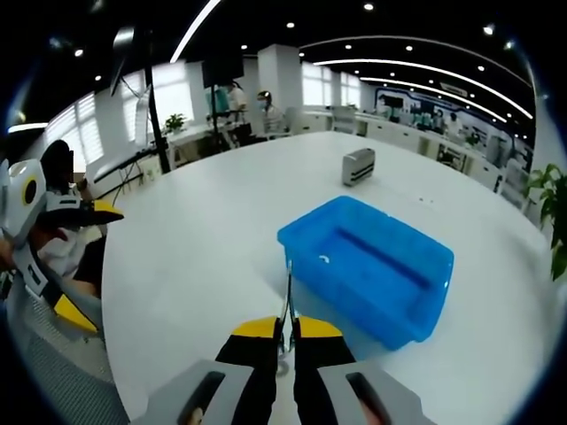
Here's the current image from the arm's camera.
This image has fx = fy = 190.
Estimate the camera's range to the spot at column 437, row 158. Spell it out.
Three hundred nine centimetres

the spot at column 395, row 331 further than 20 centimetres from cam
No

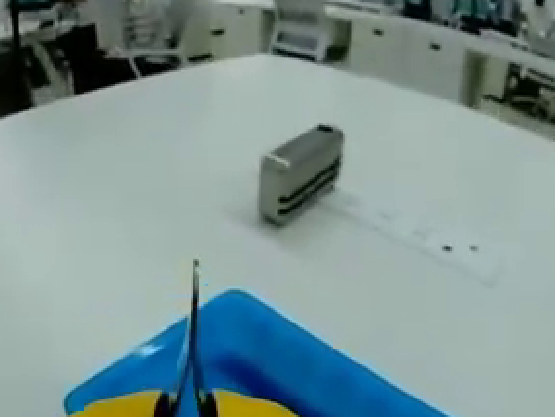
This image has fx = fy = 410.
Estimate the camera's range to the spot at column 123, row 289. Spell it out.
Thirty centimetres

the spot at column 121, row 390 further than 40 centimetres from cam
No

